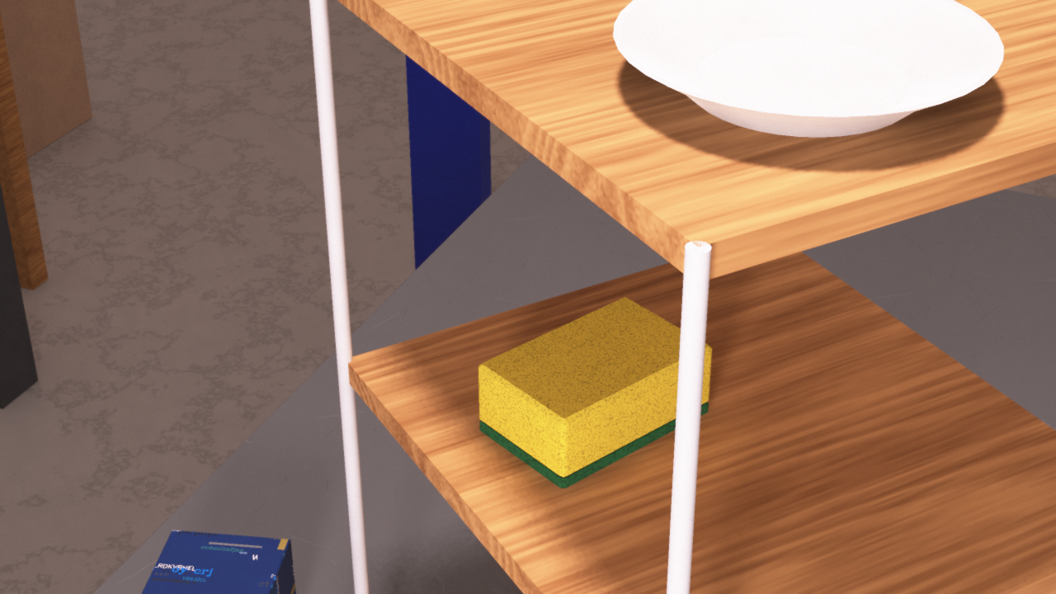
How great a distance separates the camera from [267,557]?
0.989 meters

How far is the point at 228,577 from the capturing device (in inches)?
38.34

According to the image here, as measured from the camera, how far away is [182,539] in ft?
3.291

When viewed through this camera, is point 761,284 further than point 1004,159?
Yes

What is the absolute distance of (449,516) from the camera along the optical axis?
113.3cm

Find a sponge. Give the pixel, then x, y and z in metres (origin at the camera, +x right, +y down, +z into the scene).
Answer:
(586,392), at (0.027, 0.045, 0.776)

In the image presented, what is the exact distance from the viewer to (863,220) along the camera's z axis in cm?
55.8

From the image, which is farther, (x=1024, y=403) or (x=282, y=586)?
(x=1024, y=403)

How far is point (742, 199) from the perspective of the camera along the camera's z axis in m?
0.553

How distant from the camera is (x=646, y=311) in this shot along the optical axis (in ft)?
2.749

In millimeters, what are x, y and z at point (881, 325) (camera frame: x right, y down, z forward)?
(194, 16, 901)

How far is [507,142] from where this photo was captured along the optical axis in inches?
148.35

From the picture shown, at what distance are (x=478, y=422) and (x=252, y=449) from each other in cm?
41.8

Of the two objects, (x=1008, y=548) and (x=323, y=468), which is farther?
(x=323, y=468)

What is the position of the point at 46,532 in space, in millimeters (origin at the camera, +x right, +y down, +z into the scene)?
(-757, 370, 2582)

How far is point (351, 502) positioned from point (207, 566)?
12.1cm

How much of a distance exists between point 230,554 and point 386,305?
0.412m

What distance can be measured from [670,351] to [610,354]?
3.0cm
